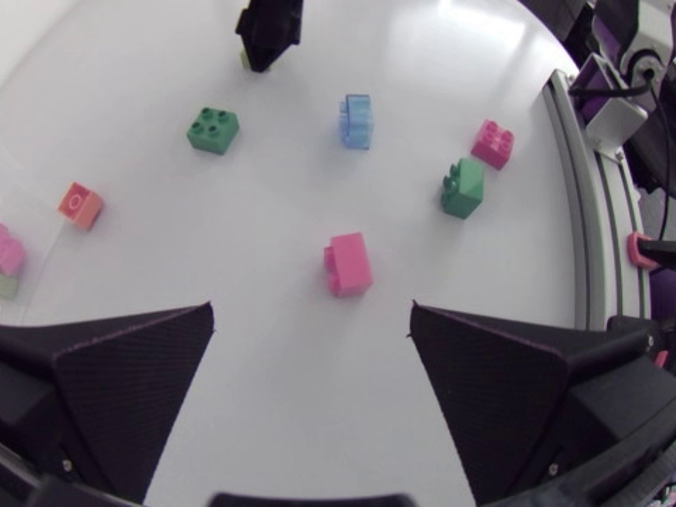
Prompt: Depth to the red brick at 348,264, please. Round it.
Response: 18 cm

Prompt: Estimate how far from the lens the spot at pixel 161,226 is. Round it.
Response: 22 cm

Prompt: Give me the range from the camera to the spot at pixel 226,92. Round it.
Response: 26 cm

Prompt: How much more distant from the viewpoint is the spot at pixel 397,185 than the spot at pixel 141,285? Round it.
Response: 4 cm

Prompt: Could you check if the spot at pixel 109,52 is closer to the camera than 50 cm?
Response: yes

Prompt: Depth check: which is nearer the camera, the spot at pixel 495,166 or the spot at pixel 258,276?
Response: the spot at pixel 258,276

